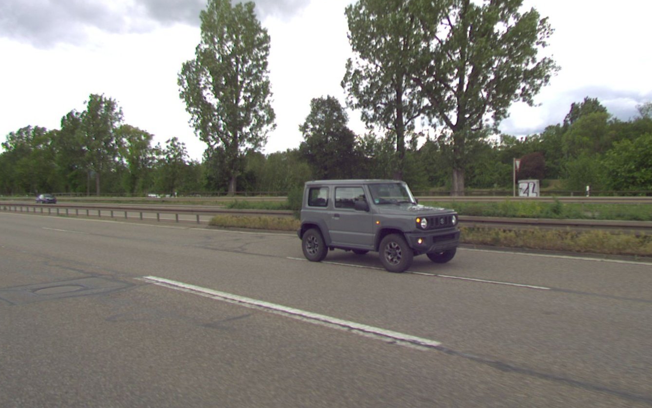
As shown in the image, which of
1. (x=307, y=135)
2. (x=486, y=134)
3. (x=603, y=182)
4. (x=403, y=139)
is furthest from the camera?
(x=307, y=135)

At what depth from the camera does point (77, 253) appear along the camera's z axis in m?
11.7

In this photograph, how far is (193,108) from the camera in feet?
203

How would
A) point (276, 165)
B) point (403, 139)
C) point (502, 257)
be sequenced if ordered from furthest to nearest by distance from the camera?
point (276, 165)
point (403, 139)
point (502, 257)

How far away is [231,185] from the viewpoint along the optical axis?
60.8 m

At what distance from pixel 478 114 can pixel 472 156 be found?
322 cm

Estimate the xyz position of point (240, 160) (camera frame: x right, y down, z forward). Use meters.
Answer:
(-10.50, -5.22, 60.37)

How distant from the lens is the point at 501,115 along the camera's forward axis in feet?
131

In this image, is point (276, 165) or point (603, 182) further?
point (276, 165)

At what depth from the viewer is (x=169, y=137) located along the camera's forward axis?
75942mm

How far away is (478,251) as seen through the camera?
34.8 ft

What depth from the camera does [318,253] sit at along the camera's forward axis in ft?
35.9

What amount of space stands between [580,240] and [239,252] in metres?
7.63

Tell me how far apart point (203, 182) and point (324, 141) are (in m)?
23.8

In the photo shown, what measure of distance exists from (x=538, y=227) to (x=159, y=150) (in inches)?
2846

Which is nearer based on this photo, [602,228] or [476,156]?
[602,228]

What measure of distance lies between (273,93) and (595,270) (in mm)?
58136

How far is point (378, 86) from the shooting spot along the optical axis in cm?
4019

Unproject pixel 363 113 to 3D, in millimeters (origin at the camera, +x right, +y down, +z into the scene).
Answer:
(3427, -7974, 43434)

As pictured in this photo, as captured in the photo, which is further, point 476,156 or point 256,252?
point 476,156

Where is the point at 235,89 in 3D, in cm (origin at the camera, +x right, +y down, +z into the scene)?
(-1014, -1260, 5513)

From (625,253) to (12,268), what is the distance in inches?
463

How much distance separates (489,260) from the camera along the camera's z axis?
9167mm
